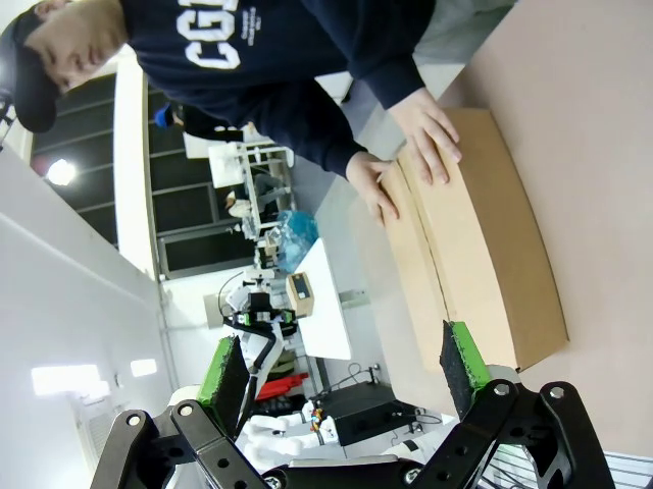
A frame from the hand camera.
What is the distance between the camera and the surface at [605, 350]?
Roughly 13.9 inches from the viewpoint.
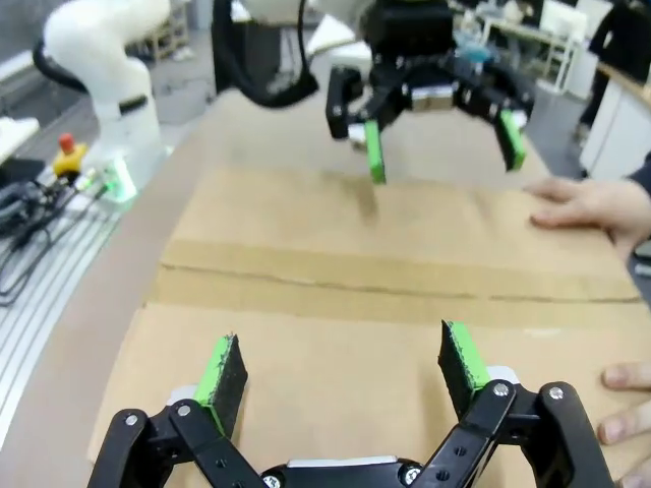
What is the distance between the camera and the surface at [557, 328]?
Roughly 7.5 inches from the viewpoint.
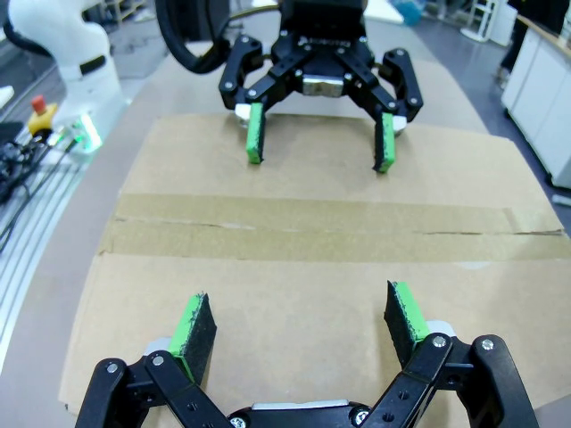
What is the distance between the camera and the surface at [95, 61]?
Roughly 17.9 inches from the viewpoint.
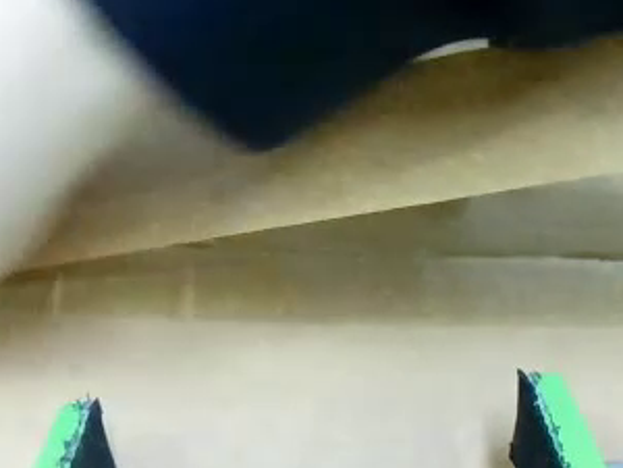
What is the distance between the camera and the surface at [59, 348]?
Roughly 6.5 inches from the viewpoint.
